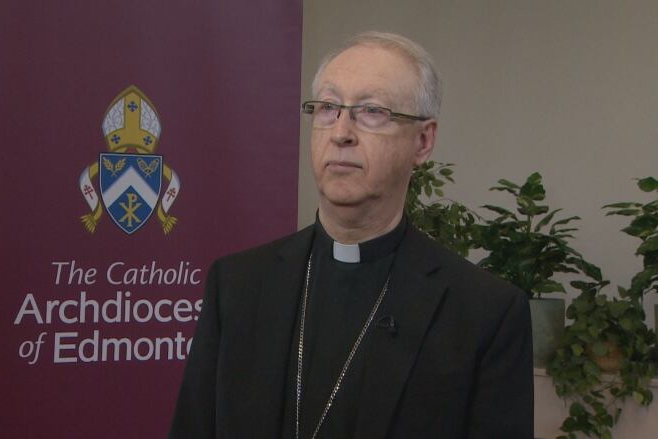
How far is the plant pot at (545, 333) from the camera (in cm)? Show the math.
Edges: (544, 298), (544, 367)
Physical size ~ 28.7 cm
Apparent size = 367 - 298 = 69 px
Focal length ~ 1020 px
Depth = focal length * physical size / apparent size = 1020 * 28.7 / 69 = 424.3 cm
